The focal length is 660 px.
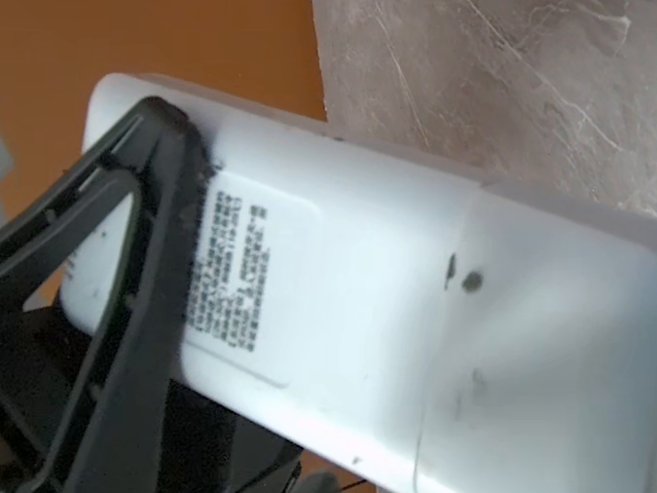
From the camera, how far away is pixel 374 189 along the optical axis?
0.378 ft

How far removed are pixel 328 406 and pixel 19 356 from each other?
0.072m

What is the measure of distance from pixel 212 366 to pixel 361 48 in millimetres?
344

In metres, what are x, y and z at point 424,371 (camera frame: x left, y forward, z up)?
(-0.017, 0.113, -0.019)

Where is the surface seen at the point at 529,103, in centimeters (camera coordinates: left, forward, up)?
(-7.4, 23.5, 5.0)

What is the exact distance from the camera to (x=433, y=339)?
0.111 metres

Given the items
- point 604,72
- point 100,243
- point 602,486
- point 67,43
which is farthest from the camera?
point 67,43

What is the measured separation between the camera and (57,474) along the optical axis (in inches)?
5.56

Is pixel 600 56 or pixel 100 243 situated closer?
pixel 100 243

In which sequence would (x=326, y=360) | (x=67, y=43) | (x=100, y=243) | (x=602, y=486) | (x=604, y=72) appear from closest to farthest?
(x=602, y=486)
(x=326, y=360)
(x=100, y=243)
(x=604, y=72)
(x=67, y=43)

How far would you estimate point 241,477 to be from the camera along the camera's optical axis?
6.72 inches

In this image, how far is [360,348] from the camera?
12.0 cm

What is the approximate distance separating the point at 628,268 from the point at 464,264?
0.026m

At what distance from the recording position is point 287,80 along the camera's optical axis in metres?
0.612

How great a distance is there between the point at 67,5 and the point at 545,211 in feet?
1.854

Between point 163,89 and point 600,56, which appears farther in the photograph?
point 600,56

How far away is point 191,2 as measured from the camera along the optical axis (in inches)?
23.49

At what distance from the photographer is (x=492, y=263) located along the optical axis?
103mm

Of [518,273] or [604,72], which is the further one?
[604,72]

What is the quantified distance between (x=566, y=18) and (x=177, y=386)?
0.487ft

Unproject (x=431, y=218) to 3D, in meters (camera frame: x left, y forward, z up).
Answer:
(-0.017, 0.109, 0.004)

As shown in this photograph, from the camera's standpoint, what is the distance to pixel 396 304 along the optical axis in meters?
0.114

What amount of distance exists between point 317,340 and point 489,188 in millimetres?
40
